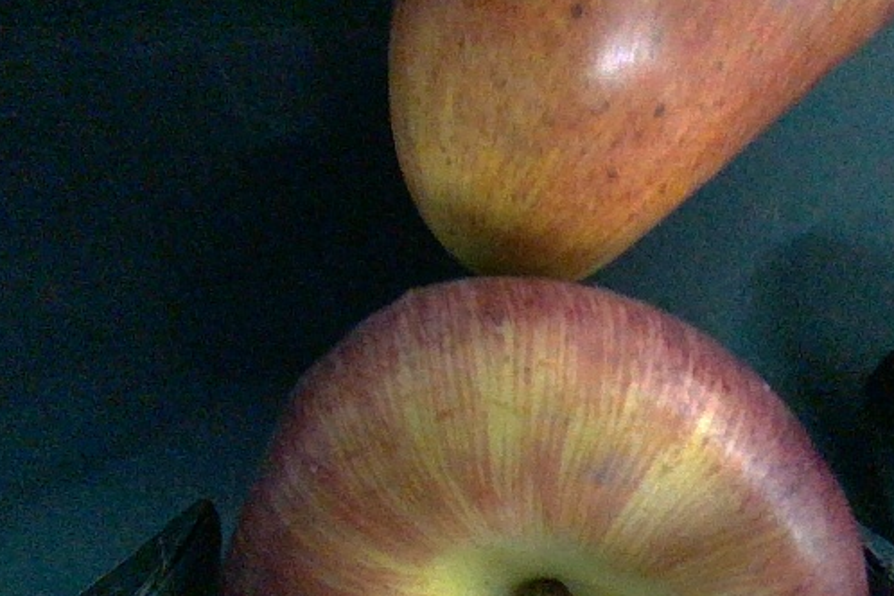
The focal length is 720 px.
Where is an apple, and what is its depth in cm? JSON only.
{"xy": [544, 555], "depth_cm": 7.1}
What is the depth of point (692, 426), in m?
0.067
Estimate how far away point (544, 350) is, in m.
0.069
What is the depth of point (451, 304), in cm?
7.5
